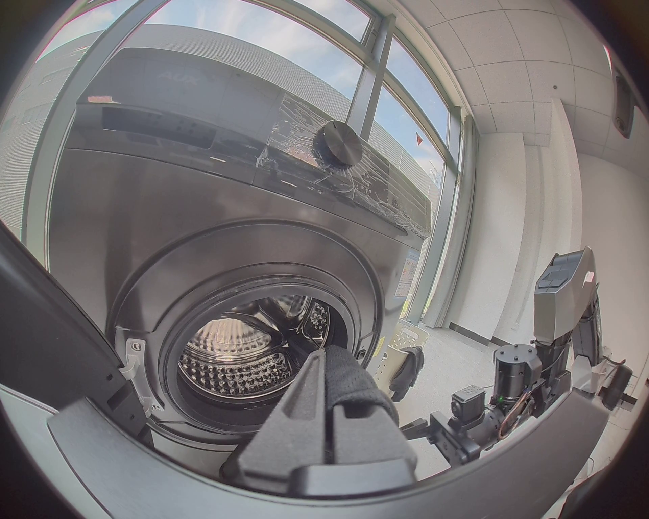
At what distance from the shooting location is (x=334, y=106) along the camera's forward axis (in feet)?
2.772

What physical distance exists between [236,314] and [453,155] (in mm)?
2624

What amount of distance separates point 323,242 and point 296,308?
442 millimetres

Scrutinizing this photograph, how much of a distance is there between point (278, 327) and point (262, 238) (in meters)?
0.480

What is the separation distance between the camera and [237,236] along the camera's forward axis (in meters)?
0.169

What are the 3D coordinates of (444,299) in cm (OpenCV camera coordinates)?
(142.4, 47.6, 181.5)

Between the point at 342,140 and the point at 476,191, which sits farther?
the point at 476,191

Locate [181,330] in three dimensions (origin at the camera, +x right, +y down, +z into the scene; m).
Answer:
(-0.158, 0.078, 0.153)

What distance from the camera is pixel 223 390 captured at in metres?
0.290

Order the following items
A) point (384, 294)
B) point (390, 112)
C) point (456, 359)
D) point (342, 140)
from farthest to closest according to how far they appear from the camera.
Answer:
point (456, 359), point (390, 112), point (384, 294), point (342, 140)

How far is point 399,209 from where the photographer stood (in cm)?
28.7

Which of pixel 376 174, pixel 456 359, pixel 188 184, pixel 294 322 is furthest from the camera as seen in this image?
pixel 456 359

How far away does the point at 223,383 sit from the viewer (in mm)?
311

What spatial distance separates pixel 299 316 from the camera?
2.059 feet

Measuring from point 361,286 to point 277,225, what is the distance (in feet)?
0.594

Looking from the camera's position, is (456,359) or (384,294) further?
(456,359)

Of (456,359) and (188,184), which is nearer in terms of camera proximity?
(188,184)

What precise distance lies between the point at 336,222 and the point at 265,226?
0.091 metres

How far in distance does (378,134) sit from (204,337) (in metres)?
1.416

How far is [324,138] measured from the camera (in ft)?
0.568

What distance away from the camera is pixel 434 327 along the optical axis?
1944 millimetres

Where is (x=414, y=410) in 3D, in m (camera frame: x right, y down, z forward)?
(0.463, 0.773, 0.667)

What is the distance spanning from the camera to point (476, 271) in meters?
1.738
